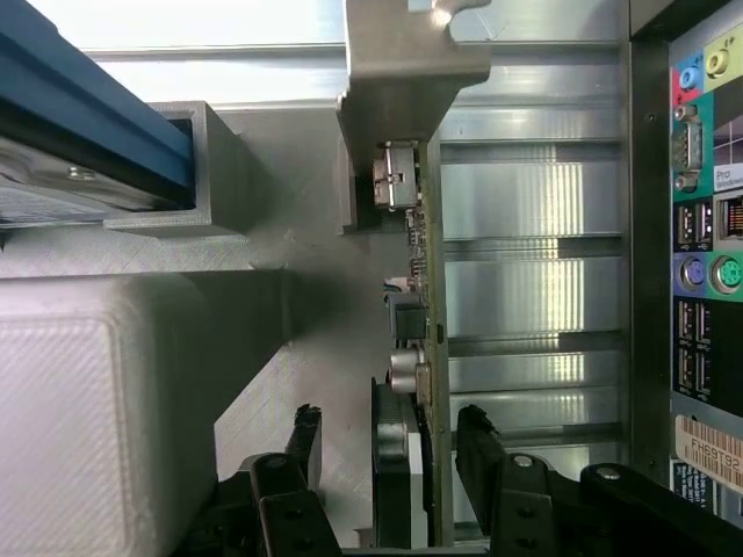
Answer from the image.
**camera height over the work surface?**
183 mm.

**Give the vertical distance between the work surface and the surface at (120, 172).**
73 mm.

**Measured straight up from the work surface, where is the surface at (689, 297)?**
29 mm.

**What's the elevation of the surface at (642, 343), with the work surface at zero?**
19 mm.

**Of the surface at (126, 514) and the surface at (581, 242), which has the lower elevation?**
The surface at (581, 242).

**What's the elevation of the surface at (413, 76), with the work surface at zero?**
122 mm.

